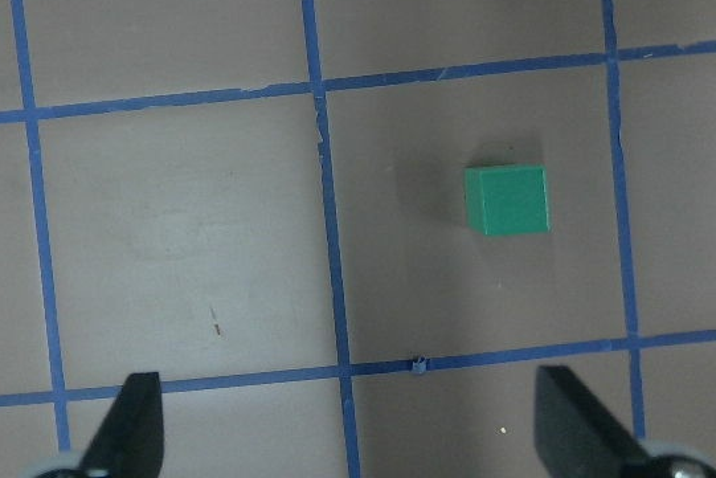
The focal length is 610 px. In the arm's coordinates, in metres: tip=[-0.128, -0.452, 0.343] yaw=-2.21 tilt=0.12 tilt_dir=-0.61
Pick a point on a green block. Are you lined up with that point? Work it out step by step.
Green block: at (506, 196)
Spot straight below the gripper: (316, 236)
Error right in the image ≈ 0.140 m
Error up in the image ≈ 0.033 m
Image right, in the arm's axes = (cos(yaw), sin(yaw)) = (cos(-2.21), sin(-2.21)) = (-0.597, -0.803)
Image up, in the arm's axes = (-sin(yaw), cos(yaw)) = (0.803, -0.597)
Move = error right * image right + error up * image up = 0.140 * (-0.597, -0.803) + 0.033 * (0.803, -0.597) = (-0.057, -0.132) m
Goal = tip + move = (-0.128, -0.452) + (-0.057, -0.132) = (-0.185, -0.584) m
Length of the move = sqrt((-0.057)^2 + (-0.132)^2) = 0.144 m
Lined up (within 0.02 m)? 0.144 >= 0.02, so no
